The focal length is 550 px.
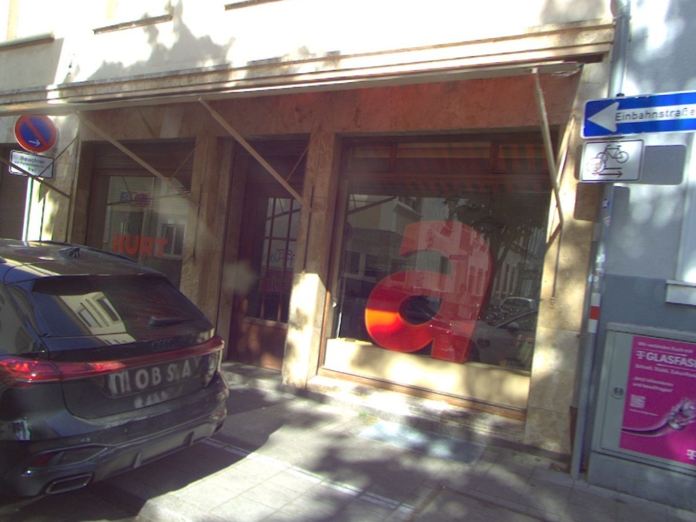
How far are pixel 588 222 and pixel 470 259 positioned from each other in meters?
1.25

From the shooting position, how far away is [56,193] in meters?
7.70

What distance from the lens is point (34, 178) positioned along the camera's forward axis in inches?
312

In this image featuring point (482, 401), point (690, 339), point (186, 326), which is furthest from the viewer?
point (482, 401)

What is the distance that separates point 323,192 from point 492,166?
174cm

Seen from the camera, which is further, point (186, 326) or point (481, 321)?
point (481, 321)

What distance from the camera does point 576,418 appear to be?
4.67m

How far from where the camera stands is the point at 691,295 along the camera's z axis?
447 cm

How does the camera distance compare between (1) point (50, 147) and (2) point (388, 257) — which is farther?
(2) point (388, 257)

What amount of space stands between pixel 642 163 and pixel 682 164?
1.75 feet

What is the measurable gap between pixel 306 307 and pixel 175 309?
259 centimetres

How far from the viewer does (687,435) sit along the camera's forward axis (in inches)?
163

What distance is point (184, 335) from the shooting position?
10.9ft

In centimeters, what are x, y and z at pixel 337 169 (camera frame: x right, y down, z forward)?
(-13, -97, 608)

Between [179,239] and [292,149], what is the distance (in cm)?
446

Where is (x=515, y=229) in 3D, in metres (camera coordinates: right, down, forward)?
(3.02, -0.54, 10.33)

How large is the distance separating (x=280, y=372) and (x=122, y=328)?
396cm

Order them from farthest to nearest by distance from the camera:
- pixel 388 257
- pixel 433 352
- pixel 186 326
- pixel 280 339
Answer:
pixel 388 257 → pixel 280 339 → pixel 433 352 → pixel 186 326

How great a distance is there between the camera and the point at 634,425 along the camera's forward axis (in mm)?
4278

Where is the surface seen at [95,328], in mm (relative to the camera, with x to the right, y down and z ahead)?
(-1406, 364, 2937)

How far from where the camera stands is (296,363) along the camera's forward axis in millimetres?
5998

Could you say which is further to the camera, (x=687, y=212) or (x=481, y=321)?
(x=481, y=321)

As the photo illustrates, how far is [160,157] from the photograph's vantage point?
744cm
